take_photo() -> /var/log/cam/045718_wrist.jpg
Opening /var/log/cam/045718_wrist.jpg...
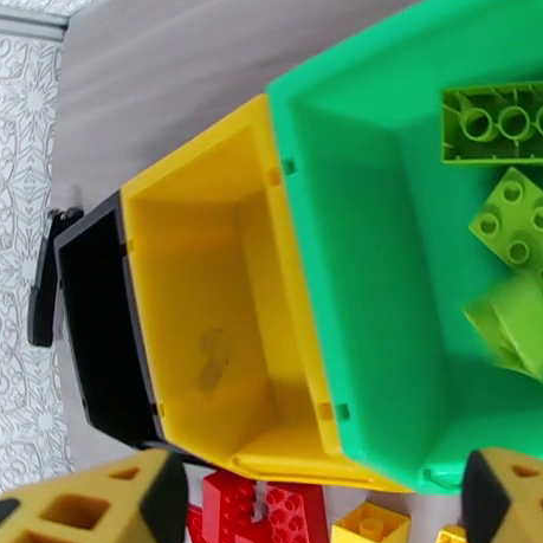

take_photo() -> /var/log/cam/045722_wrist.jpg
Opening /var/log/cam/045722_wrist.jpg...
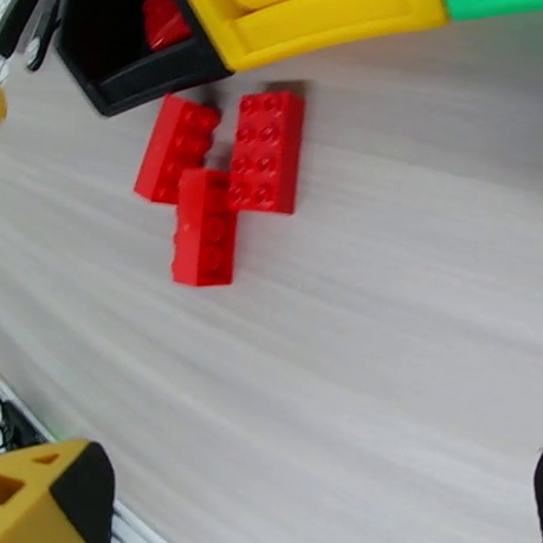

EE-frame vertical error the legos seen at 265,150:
4 mm up.
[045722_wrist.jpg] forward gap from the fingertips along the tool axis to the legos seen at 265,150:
190 mm.
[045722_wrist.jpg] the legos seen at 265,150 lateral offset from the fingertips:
37 mm left.
